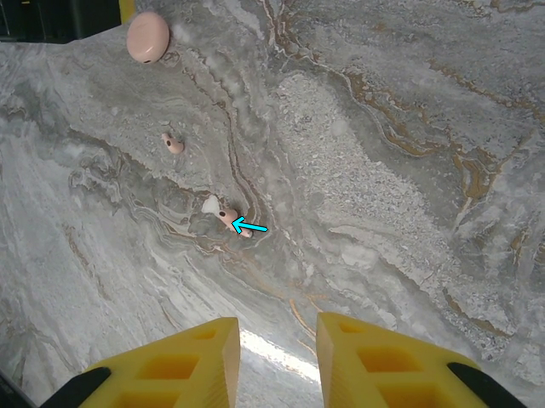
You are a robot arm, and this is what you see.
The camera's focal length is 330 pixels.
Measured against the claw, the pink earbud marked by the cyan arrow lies left.
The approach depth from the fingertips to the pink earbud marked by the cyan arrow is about seven inches.
